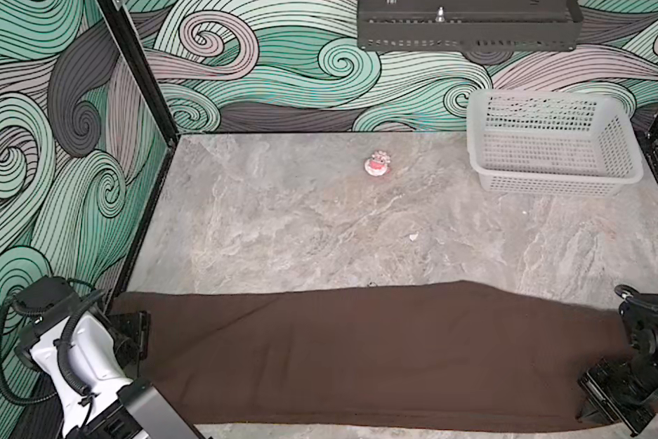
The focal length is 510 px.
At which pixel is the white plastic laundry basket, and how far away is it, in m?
(522, 142), 1.230 m
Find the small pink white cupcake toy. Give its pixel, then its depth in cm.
(378, 165), 114.7 cm
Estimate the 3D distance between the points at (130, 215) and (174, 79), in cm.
32.4
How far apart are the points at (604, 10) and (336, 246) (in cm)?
73.2
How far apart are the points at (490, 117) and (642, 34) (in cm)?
37.0
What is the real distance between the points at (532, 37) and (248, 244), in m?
0.690
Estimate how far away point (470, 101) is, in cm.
118.6
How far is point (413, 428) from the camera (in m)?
0.809
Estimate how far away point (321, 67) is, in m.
1.154
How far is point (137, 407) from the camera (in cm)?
42.2
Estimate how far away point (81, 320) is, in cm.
54.6
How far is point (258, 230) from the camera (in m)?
1.069
